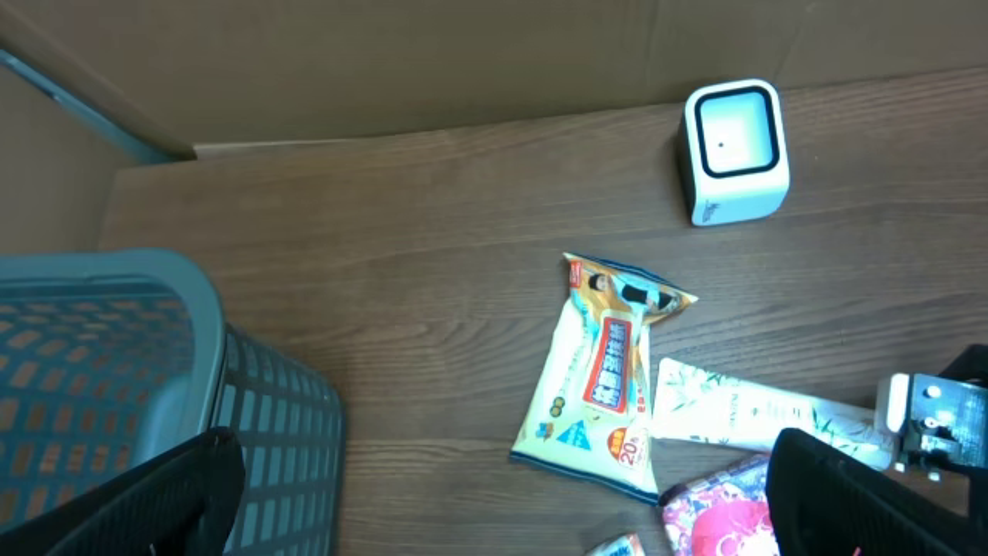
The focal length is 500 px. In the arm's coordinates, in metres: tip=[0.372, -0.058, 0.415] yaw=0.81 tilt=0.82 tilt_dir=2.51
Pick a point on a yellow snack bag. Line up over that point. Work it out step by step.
Yellow snack bag: at (584, 427)
Spot straight below the gripper: (551, 462)
Error right in the image ~ 0.032 m
Error up in the image ~ 0.032 m
Image right, in the arm's axes = (cos(yaw), sin(yaw)) = (cos(0.81), sin(0.81)) = (0.689, 0.724)
Image up, in the arm's axes = (-sin(yaw), cos(yaw)) = (-0.724, 0.689)
Move = error right * image right + error up * image up = 0.032 * (0.689, 0.724) + 0.032 * (-0.724, 0.689) = (-0.001, 0.045) m
Goal = tip + move = (0.372, -0.058) + (-0.001, 0.045) = (0.371, -0.013) m
Distance to move = sqrt((-0.001)**2 + 0.045**2) = 0.045 m
Lined up before the move (within 0.02 m)? 0.045 >= 0.02, so no
